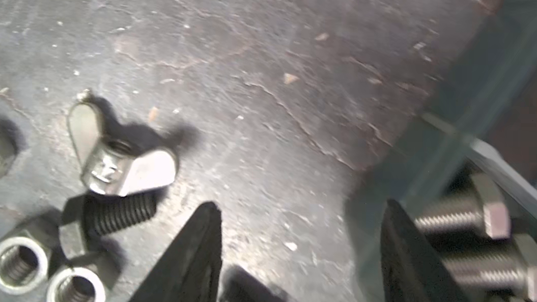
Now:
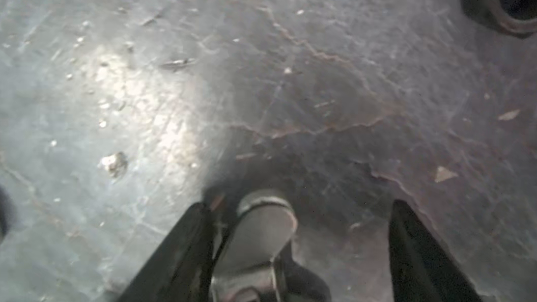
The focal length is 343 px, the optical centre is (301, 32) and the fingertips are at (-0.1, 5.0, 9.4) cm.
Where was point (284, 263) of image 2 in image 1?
[197, 148]
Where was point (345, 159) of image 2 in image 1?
[228, 76]
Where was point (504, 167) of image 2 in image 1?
[325, 69]
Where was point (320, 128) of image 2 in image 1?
[210, 59]
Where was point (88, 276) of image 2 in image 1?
[72, 176]
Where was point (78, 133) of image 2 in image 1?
[61, 80]
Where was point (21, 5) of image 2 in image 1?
[23, 7]
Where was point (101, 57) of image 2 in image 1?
[73, 32]
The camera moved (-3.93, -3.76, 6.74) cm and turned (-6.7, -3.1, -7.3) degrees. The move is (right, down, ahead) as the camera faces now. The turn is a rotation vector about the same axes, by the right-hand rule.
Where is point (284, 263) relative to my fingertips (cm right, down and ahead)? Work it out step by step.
In image 1: (197, 148)
Lens distortion: small
Without the rotation = (197, 148) rotated by (6.7, 3.1, 7.3) degrees = (209, 91)
Parallax in y = 91 - 263 = -172 px
Pixels from centre = 91 - 32 = 59 px
Depth = (focal length * move down - pixels from centre * move ahead) / parallax = (343 * (-3.76) - 59 * 6.74) / (-172) = (-1289.68 - 397.66) / (-172) = -1687.34 / (-172) = 9.8 cm
Right of the camera ~ -0.5 cm
Down from the camera ~ 6.2 cm
From the fingertips = (right, down, depth) - fingertips = (-0.5, 6.2, 9.8) - (-0.1, 5.0, 9.4) = (-0.4, 1.2, 0.4) cm
Between the fingers? maybe
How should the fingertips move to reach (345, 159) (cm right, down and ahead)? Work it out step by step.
In image 1: (228, 76)
Lens distortion: small
Without the rotation = (228, 76) rotated by (6.7, 3.1, 7.3) degrees = (245, 27)
Parallax in y = 27 - 159 = -132 px
Pixels from centre = 27 - 32 = -5 px
Depth = (focal length * move down - pixels from centre * move ahead) / parallax = (343 * (-3.76) - (-5) * 6.74) / (-132) = (-1289.68 - (-33.7)) / (-132) = -1255.98 / (-132) = 9.5 cm
Right of the camera ~ 1.2 cm
Down from the camera ~ 3.3 cm
From the fingertips = (right, down, depth) - fingertips = (1.2, 3.3, 9.5) - (-0.1, 5.0, 9.4) = (1.3, -1.7, 0.1) cm
Between the fingers? maybe
